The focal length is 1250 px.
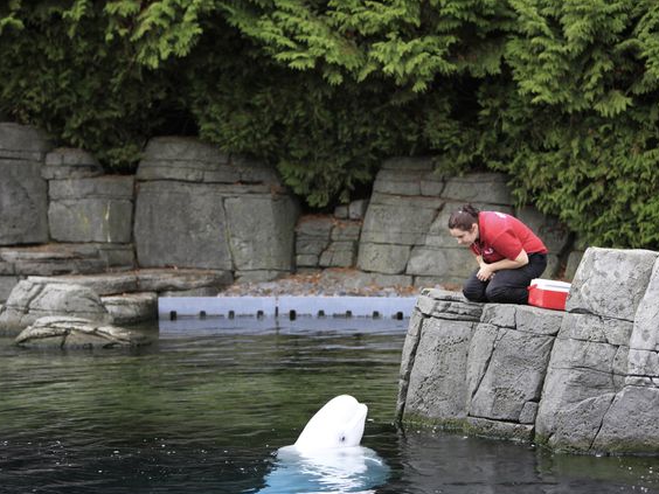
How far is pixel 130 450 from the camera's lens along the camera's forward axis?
399 inches

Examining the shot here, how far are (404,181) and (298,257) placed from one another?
242 centimetres

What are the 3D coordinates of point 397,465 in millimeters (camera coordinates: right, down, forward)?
(514, 1644, 9407)

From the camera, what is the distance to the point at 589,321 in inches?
382

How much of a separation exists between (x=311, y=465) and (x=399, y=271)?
40.6 ft

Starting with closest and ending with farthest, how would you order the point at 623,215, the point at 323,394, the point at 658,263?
the point at 658,263, the point at 323,394, the point at 623,215

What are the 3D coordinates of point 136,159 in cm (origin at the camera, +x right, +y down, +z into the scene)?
(-354, -160, 2300)

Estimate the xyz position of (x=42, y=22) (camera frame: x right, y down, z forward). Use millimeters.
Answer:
(-5036, -3938, 22111)

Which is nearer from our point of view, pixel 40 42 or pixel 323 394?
pixel 323 394

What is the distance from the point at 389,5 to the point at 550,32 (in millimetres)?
2869

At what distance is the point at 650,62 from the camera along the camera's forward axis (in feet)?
62.2

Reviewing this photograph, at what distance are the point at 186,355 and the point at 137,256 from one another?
22.5 feet

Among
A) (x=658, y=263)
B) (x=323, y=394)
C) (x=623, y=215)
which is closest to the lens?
(x=658, y=263)

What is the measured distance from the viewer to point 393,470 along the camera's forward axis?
9243 mm

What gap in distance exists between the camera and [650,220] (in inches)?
765

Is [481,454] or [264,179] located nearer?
[481,454]

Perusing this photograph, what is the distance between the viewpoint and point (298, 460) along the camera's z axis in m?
9.36

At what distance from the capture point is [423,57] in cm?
2009

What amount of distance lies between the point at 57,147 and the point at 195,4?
4.62 m

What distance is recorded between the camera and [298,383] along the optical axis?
13.5m

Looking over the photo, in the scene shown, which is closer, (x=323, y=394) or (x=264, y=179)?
(x=323, y=394)

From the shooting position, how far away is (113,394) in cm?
1300

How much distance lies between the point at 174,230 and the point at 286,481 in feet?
45.2
